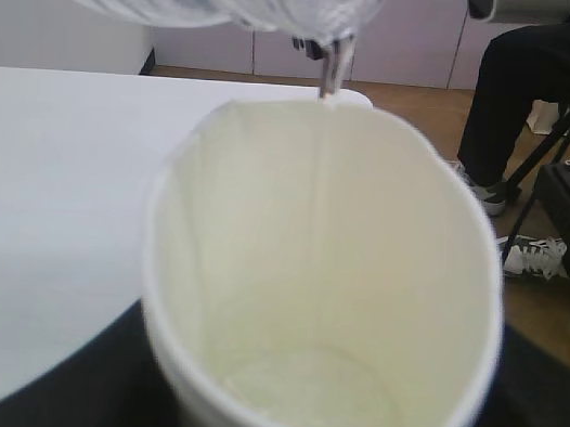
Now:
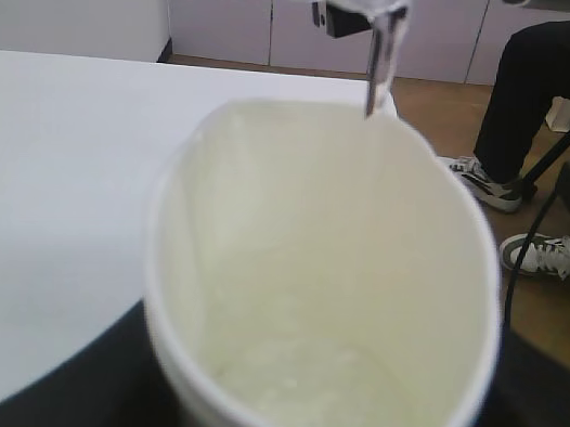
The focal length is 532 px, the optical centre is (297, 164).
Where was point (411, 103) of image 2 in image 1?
[399, 108]
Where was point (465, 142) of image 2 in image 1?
[450, 146]
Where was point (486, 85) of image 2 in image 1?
[468, 89]
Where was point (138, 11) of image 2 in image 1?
[120, 23]
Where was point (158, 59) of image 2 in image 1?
[141, 70]
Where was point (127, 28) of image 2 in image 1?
[109, 41]
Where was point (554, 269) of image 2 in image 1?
[539, 270]
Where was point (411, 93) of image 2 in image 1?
[398, 99]
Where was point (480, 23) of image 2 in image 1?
[460, 29]
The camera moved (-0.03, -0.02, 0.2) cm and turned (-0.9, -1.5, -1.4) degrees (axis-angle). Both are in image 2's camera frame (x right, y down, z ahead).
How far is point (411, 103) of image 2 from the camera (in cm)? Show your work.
Same point in image 1: (399, 108)
Lens distortion: small
Corrected for the turn = (399, 108) rotated by (0.9, 1.5, 1.4) degrees = (415, 102)
Parallax in x = 415 - 411 = 4 px, too small to triangulate
Depth ≈ 191.0 cm
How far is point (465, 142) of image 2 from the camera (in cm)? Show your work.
Same point in image 1: (450, 146)
Lens distortion: small
Corrected for the turn = (450, 146) rotated by (0.9, 1.5, 1.4) degrees = (466, 141)
Parallax in x = 466 - 465 = 1 px, too small to triangulate
Depth ≈ 173.1 cm
